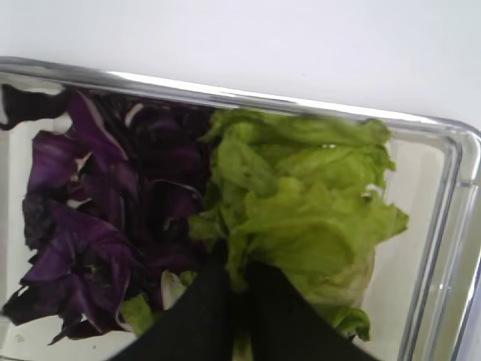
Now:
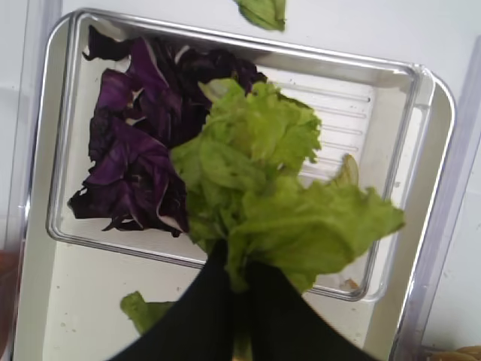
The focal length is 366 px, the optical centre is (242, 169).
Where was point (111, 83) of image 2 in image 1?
[46, 153]
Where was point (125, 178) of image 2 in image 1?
[75, 272]
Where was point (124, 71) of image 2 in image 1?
[64, 132]
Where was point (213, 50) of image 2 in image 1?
[175, 107]
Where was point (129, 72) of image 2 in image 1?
[71, 132]
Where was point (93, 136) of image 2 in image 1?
[28, 221]
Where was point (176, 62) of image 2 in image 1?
[127, 125]
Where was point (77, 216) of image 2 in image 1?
[18, 321]
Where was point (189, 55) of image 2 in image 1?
[145, 113]
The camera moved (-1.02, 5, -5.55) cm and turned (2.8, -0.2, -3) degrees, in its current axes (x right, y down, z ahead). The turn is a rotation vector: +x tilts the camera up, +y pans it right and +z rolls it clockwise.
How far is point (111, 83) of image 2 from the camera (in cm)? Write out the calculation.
Same point in image 1: (46, 153)
Lens distortion: small
Corrected for the turn = (46, 153) rotated by (-2.8, 0.2, 3) degrees = (49, 161)
Parallax in y = 161 - 83 = 78 px
Pixels from centre = 161 - 169 = -8 px
Depth = (focal length * move down - pixels from centre * move ahead) / parallax = (366 * 5 - (-8) * (-5.55)) / 78 = (1830 - 44.4) / 78 = 1785.6 / 78 = 22.9 cm
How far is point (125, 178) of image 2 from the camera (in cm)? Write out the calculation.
Same point in image 1: (75, 272)
Lens distortion: small
Corrected for the turn = (75, 272) rotated by (-2.8, 0.2, 3) degrees = (68, 282)
Parallax in y = 282 - 178 = 104 px
Pixels from centre = 282 - 169 = 113 px
Depth = (focal length * move down - pixels from centre * move ahead) / parallax = (366 * 5 - 113 * (-5.55)) / 104 = (1830 - (-627.15)) / 104 = 2457.15 / 104 = 23.6 cm
